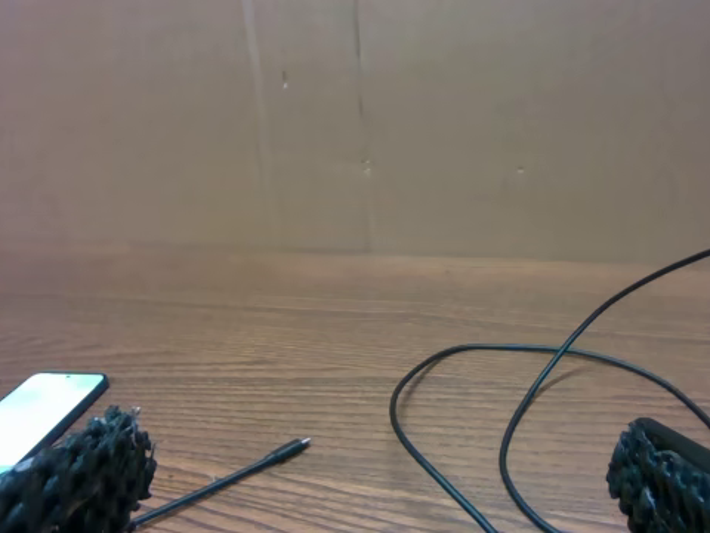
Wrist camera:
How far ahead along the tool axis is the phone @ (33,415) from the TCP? 220 mm
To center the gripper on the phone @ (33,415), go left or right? left
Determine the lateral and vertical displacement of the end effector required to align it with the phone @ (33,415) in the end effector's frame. 287 mm left; 195 mm down
